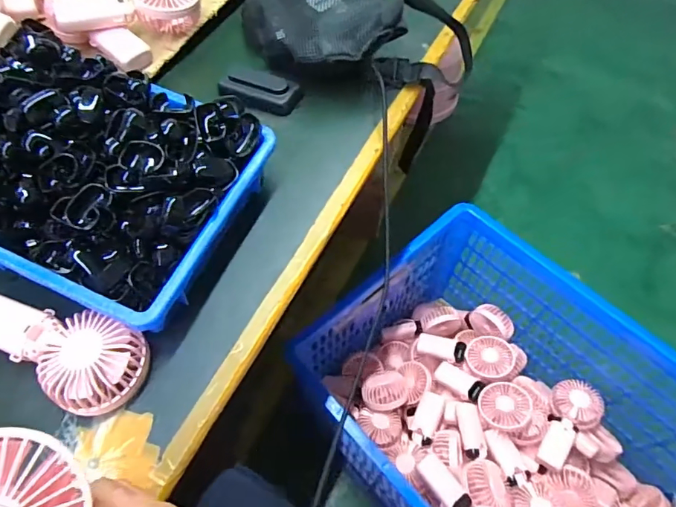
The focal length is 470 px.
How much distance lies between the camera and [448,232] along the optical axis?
970 mm

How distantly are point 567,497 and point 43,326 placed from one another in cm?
85.5

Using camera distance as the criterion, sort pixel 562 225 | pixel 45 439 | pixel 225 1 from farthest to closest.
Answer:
pixel 562 225 > pixel 225 1 > pixel 45 439

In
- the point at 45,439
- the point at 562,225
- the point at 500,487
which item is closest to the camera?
the point at 45,439

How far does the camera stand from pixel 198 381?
0.450m

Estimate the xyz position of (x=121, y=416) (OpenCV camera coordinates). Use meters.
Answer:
(-0.189, 0.142, 0.391)

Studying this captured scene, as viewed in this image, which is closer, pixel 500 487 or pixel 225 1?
pixel 225 1

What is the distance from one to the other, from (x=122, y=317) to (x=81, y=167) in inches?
6.06

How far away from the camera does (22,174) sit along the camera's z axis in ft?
1.354

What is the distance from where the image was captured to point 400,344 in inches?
42.40

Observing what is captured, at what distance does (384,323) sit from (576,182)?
2.907ft

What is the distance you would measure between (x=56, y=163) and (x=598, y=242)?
5.080ft

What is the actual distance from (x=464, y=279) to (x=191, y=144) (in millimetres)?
780

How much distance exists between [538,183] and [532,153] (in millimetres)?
101

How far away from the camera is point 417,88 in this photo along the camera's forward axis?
1.996 ft

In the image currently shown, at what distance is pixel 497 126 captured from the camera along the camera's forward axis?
5.378 ft

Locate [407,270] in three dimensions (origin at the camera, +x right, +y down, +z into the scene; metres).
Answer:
(0.132, 0.034, 0.942)

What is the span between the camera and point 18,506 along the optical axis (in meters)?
0.208

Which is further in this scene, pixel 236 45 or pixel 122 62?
pixel 236 45

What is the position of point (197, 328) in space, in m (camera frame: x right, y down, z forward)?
(-0.141, 0.075, 0.456)

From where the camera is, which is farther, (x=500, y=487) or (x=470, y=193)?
(x=470, y=193)

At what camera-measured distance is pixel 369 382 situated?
0.942m

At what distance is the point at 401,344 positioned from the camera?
1.077 meters
